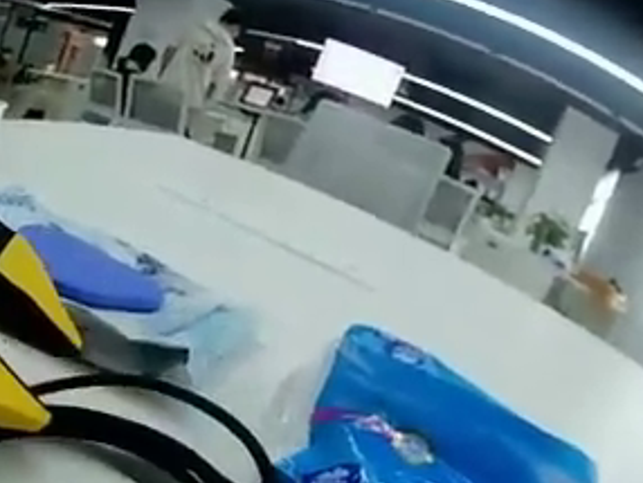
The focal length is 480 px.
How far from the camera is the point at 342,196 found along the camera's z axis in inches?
56.39

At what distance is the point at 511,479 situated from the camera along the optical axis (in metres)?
0.163

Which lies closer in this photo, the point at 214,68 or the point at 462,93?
the point at 214,68

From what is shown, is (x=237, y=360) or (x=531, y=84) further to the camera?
(x=531, y=84)

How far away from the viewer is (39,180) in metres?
0.436

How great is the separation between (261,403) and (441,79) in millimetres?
5757

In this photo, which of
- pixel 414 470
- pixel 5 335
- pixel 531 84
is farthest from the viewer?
pixel 531 84

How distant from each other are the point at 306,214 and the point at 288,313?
1.352 feet

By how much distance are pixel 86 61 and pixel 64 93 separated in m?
0.761

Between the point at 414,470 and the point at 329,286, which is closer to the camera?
the point at 414,470

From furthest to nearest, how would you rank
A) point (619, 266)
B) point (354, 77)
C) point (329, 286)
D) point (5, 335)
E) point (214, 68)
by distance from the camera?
point (619, 266) → point (354, 77) → point (214, 68) → point (329, 286) → point (5, 335)

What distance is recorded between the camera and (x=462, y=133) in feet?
18.045

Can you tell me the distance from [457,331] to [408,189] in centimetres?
97.3

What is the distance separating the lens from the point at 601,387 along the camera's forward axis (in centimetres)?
53.5

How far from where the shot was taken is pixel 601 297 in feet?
9.267

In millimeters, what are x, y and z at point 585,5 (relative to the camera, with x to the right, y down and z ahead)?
(2037, -1950, 2981)

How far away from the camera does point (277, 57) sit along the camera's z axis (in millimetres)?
3713

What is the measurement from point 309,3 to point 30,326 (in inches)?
229.03

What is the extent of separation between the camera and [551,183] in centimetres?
545.5

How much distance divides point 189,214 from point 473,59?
223.38 inches

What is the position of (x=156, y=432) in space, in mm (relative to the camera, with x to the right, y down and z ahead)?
(-58, 66, 151)

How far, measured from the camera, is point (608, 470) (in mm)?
303

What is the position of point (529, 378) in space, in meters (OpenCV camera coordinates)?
(0.209, 0.125, 0.429)
